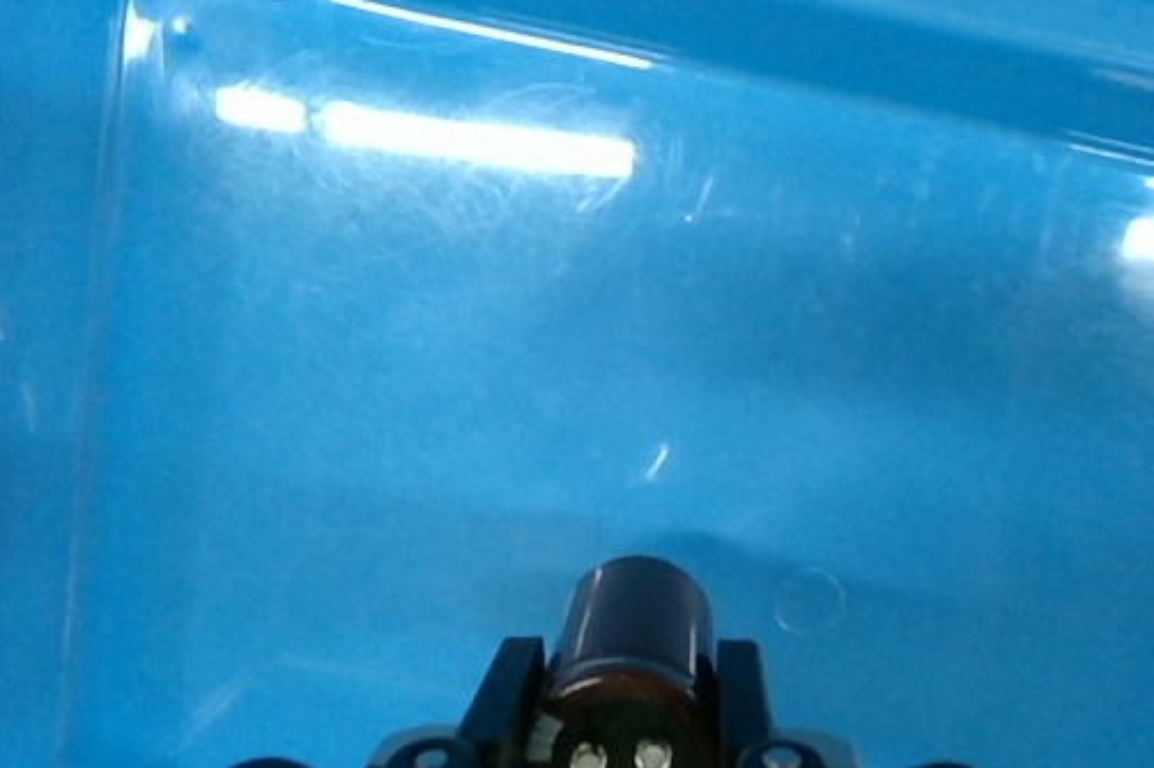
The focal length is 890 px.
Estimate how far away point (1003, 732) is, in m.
0.206
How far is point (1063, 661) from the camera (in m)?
0.202
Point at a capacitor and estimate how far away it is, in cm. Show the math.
Pixel: (621, 739)
Opposite edges: (541, 700), (713, 700)
Size in pixels = 713 - 541 = 172 px
Actual size ~ 2.6 cm
Distance = focal length * actual size / size in pixels = 890 * 2.6 / 172 = 13.5 cm
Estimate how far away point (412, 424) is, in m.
0.201
